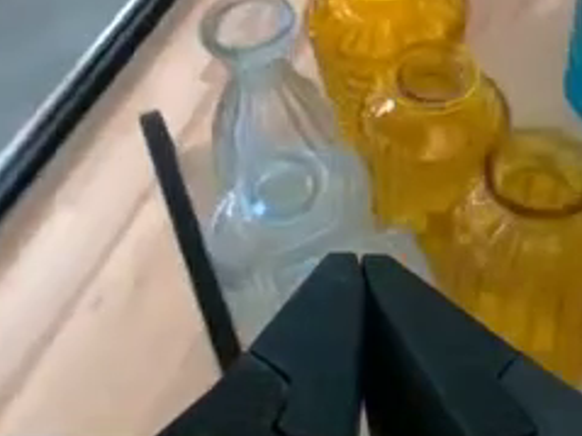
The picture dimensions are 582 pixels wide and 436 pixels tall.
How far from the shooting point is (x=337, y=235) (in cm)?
28.4

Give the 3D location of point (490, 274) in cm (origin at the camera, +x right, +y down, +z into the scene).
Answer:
(6.7, 1.8, 26.6)

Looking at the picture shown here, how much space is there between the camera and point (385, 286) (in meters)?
0.09

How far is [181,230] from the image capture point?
34.2cm

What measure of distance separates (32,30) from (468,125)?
6.414 ft

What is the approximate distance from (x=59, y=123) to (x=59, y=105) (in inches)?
0.68

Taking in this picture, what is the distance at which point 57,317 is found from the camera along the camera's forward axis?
1.779 feet

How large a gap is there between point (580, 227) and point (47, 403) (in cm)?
37.4

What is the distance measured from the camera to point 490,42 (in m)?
0.42

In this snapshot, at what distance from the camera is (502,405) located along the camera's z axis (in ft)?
0.22

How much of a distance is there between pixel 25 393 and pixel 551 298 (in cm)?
36.6

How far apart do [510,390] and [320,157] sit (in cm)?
24.0

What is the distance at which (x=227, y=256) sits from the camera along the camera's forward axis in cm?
30.2

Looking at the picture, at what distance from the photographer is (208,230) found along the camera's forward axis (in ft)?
1.25

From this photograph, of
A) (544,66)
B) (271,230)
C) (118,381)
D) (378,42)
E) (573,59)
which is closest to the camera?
(271,230)

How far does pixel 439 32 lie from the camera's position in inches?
12.95

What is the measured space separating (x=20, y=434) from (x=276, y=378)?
47.5 cm

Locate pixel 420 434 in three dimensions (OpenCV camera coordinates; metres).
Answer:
(0.012, 0.020, 0.075)

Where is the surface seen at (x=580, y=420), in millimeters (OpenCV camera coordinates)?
(23, 16, 63)

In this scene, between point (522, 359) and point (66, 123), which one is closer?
point (522, 359)

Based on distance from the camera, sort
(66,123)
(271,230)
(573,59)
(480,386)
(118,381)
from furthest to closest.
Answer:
(66,123) → (118,381) → (573,59) → (271,230) → (480,386)

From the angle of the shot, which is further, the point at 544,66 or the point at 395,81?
the point at 544,66
